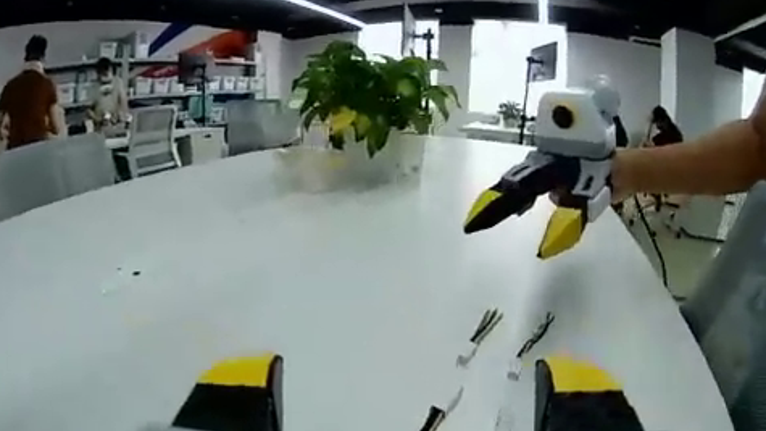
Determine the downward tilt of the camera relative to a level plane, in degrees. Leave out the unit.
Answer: 19
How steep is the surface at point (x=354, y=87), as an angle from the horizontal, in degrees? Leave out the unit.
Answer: 69
